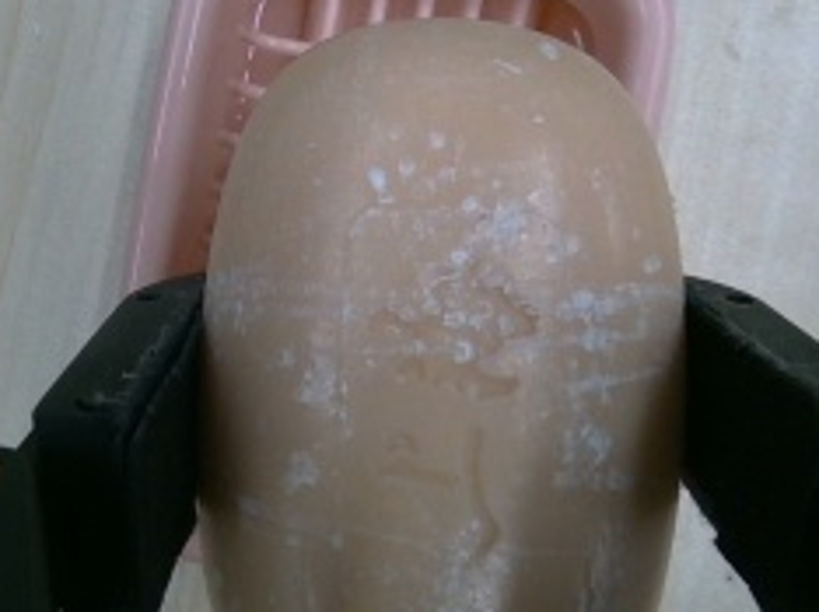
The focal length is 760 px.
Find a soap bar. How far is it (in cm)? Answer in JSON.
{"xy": [442, 309], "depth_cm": 7.4}
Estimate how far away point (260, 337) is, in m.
0.08
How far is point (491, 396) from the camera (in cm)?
7.4
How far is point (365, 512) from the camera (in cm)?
7.4
